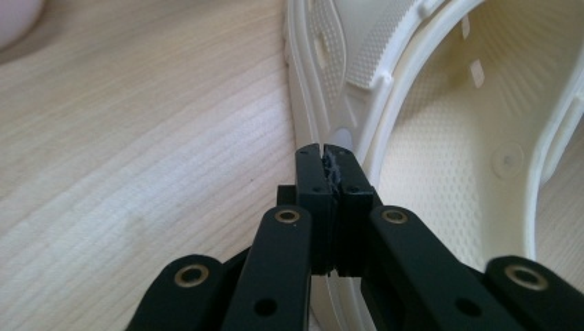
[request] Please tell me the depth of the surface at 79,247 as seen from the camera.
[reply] 135 millimeters
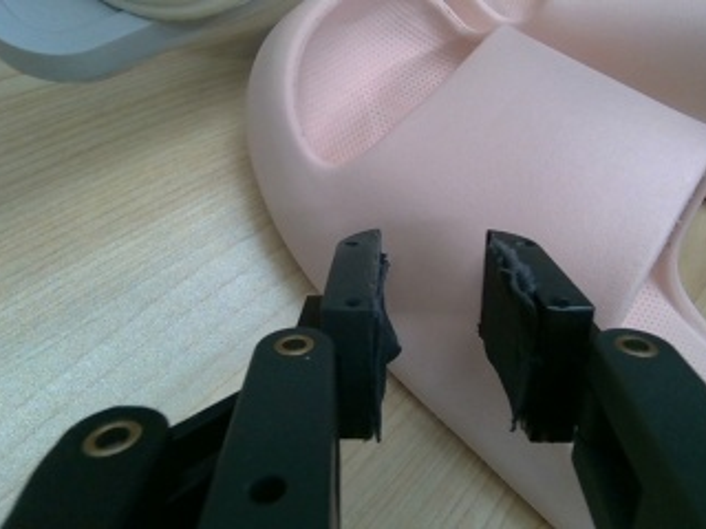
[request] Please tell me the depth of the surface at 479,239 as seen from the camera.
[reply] 115 millimeters
